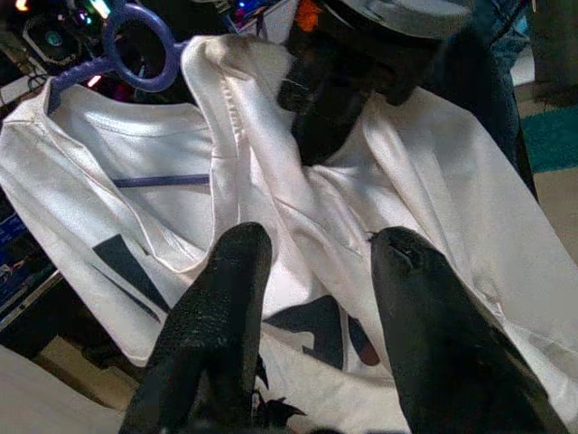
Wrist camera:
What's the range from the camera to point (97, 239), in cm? About 27.6cm.
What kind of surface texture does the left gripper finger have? Fine bumps or ridges
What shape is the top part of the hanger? It is a round ring.
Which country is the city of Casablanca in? Casablanca is in Morocco.
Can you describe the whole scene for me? Two dark gripper fingers reach over white clothing with dark printed patches, part of it on a purple hanger. Another black gripper-like device comes down from the top and touches the fabric. Electronics with small coloured lights are in the upper left, and blue denim is visible at the upper right.
